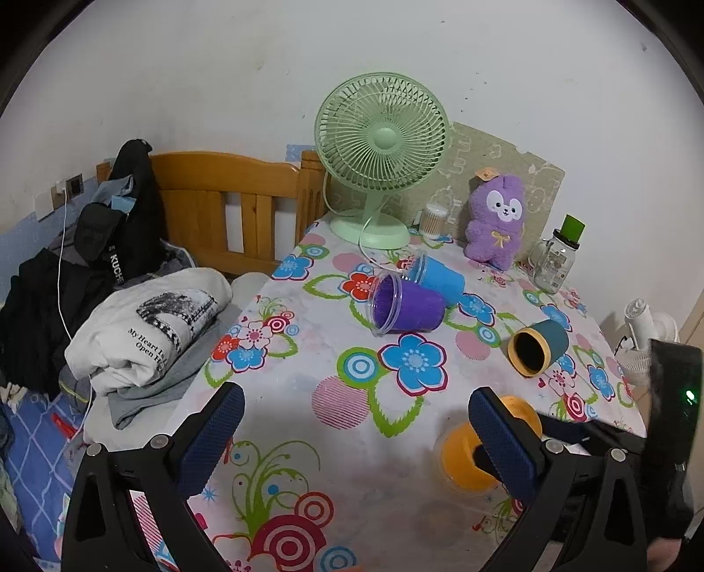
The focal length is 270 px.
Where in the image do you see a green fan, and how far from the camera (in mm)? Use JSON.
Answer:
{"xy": [381, 154], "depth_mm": 363}

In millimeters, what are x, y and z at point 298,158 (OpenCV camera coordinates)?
(-132, -355, 568)

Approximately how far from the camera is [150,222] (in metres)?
0.592

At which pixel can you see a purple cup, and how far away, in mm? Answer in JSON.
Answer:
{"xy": [405, 308], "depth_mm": 298}

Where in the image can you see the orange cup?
[462, 458]

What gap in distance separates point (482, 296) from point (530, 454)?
42.4 centimetres

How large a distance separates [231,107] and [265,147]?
0.159 meters

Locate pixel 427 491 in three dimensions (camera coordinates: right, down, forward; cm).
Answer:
(6.2, 15.8, 18.7)

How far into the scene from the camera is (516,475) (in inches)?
2.45

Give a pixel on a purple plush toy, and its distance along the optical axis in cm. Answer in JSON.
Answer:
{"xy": [497, 229], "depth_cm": 50.3}

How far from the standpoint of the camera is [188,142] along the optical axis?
21.93 inches

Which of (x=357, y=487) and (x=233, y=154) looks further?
(x=233, y=154)

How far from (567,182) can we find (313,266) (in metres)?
0.654

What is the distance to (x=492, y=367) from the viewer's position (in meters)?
0.312

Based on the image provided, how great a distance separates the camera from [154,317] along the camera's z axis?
36.0 centimetres

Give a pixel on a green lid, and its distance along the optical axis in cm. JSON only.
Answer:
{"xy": [573, 229], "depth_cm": 42.2}

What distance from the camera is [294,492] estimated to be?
0.173 meters

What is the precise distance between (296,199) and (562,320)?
65.3 centimetres

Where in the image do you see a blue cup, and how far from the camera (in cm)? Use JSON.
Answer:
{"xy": [440, 280], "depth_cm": 35.6}

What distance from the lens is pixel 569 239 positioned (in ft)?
1.430

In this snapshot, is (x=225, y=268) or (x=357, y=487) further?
(x=225, y=268)

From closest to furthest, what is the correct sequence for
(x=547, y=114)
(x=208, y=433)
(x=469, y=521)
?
(x=208, y=433), (x=469, y=521), (x=547, y=114)

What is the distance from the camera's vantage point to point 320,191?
581mm
